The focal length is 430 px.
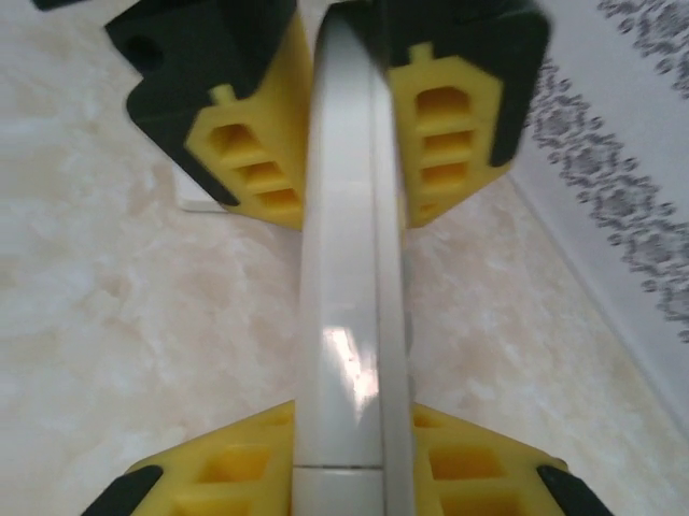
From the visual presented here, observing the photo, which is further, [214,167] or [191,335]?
[191,335]

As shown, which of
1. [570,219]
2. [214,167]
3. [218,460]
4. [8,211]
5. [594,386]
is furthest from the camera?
[570,219]

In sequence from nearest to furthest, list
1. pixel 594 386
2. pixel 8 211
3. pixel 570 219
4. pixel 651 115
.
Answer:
pixel 8 211 → pixel 594 386 → pixel 651 115 → pixel 570 219

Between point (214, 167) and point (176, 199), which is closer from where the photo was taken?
point (214, 167)

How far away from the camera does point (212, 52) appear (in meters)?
0.069

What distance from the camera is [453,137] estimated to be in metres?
0.091

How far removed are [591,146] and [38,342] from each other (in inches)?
21.05

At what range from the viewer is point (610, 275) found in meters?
0.476

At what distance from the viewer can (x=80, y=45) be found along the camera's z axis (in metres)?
0.314

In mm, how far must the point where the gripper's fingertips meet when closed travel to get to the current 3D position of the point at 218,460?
32

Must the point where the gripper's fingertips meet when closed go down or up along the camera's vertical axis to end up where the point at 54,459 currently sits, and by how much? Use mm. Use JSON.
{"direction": "down", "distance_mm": 52}

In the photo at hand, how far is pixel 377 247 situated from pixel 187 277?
21.7 centimetres

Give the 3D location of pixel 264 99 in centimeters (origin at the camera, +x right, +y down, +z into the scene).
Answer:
(-1.5, -3.0, 7.8)

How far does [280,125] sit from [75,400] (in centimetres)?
18.7

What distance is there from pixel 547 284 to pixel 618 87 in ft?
0.740

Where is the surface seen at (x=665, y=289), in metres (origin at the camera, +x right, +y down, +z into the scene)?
(0.336, 0.028, 0.438)

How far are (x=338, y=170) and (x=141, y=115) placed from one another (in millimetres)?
40

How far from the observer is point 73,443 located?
0.191 m

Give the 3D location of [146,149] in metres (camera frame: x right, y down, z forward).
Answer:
(-0.138, -0.079, 0.294)

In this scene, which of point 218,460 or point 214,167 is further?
point 214,167

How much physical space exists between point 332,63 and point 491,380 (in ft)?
1.003

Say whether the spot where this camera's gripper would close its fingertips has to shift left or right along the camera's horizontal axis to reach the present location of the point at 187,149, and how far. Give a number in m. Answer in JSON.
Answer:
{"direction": "left", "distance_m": 0.033}

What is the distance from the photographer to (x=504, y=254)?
1.404 feet

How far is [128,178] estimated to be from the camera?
275 millimetres

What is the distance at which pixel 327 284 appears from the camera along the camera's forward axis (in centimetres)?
6.5

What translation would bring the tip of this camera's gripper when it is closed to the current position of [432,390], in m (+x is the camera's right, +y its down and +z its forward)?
(0.061, 0.055, 0.205)

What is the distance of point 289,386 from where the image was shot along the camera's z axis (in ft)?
0.829
